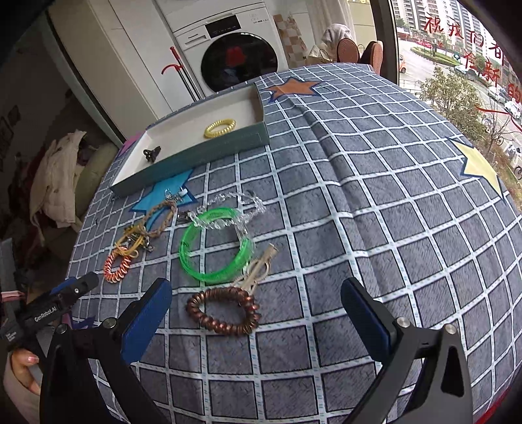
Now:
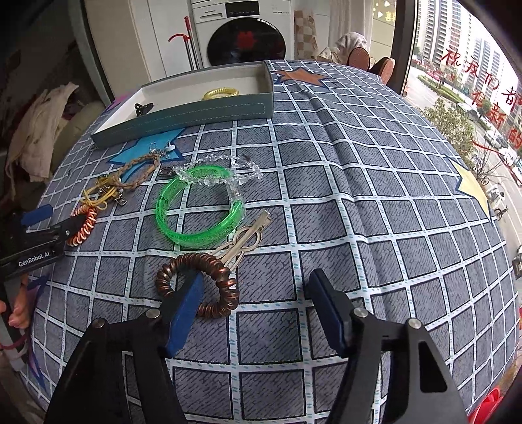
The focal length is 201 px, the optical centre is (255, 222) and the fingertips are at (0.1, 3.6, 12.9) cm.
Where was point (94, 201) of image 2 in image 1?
[126, 251]
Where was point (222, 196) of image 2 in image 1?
[233, 233]
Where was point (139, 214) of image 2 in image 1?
[166, 258]
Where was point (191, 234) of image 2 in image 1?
[212, 271]
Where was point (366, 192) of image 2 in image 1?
[364, 205]
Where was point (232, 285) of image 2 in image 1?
[256, 309]
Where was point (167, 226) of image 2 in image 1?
[192, 267]
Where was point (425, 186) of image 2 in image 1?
[427, 180]
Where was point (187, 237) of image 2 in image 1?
[209, 275]
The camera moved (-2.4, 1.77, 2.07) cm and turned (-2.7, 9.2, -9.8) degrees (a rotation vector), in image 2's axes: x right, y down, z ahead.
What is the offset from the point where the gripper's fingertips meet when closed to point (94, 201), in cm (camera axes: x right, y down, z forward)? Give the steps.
Same point in image 1: (126, 251)
Lens distortion: too large to triangulate
Estimated depth: about 16.3 cm
Right of the camera: about -17.3 cm
Down from the camera: about -2.3 cm
Offset = (right, down, depth) - fingertips = (-17.3, -2.3, 16.3) - (0.1, 3.6, 12.9) = (-17.4, -5.9, 3.4) cm
Would the fingertips close on that exact spot? no
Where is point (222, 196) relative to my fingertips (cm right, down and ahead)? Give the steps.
Same point in image 1: (233, 233)
Lens distortion: small
Corrected for the turn = (233, 233) rotated by (2.7, -9.2, 9.8) degrees = (199, 217)
Shift in x = 199 - 222 = -23 px
Pixels from centre = 199 - 255 = -56 px
Depth = (focal length * move right - pixels from centre * move ahead) / shift = (201 * (-2.4) - (-56) * 2.07) / (-23) = (-482.4 - (-115.92)) / (-23) = -366.48 / (-23) = 15.9 cm
Right of the camera = (x - centre x) * depth / focal length = (222 - 255) * 15.9 / 201 = -2.6 cm
Down from the camera = (y - centre y) * depth / focal length = (196 - 222) * 15.9 / 201 = -2.1 cm
Offset = (right, down, depth) - fingertips = (-2.6, -2.1, 15.9) - (0.1, 3.6, 12.9) = (-2.7, -5.7, 3.0) cm
Would the fingertips close on that exact spot? no
